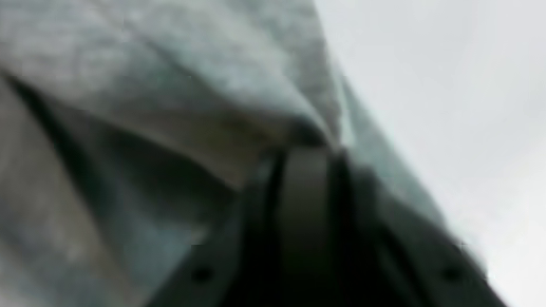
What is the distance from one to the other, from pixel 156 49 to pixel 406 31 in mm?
98

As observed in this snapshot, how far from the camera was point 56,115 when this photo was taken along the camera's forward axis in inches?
5.61

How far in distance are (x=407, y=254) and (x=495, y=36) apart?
0.146 m

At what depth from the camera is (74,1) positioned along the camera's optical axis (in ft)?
0.433

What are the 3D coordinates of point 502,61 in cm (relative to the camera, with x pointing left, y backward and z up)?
(-8.3, -20.7, 3.3)

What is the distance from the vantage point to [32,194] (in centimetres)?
13.8

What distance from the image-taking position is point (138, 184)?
0.472ft

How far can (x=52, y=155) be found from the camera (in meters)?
0.139

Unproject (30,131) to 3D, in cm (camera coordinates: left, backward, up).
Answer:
(5.5, -13.9, 0.4)

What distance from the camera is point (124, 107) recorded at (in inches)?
5.41

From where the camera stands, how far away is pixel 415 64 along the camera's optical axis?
199mm

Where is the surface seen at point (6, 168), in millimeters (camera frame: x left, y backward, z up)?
(60, -137, -4)

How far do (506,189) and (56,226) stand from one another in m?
0.154

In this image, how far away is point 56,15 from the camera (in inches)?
5.22

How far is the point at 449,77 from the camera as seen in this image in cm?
20.3

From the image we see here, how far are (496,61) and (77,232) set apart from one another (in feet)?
0.499
